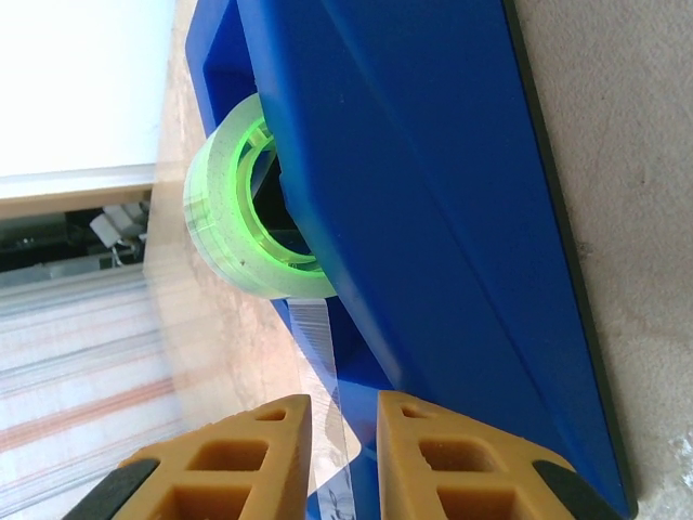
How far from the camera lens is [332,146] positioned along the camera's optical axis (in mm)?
76

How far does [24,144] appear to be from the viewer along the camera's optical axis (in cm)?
53.6

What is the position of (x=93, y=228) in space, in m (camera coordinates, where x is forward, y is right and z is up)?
(2.869, -1.696, 0.198)

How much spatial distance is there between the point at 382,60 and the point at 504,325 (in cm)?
5.9

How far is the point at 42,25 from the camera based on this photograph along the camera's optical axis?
0.398 m

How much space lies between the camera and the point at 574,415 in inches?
3.72

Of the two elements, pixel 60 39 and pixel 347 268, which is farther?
pixel 60 39

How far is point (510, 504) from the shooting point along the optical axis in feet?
0.196

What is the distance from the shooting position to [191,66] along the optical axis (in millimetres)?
116

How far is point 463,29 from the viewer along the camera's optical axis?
0.092m

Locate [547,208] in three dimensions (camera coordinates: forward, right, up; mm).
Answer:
(99, 47, 11)

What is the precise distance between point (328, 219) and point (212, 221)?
0.075 feet

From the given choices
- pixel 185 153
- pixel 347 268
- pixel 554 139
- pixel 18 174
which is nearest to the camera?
pixel 347 268

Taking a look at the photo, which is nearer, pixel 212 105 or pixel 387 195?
pixel 387 195

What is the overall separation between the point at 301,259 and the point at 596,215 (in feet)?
0.229

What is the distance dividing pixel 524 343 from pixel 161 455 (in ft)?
0.236

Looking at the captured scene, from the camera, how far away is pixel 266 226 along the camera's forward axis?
0.085 m
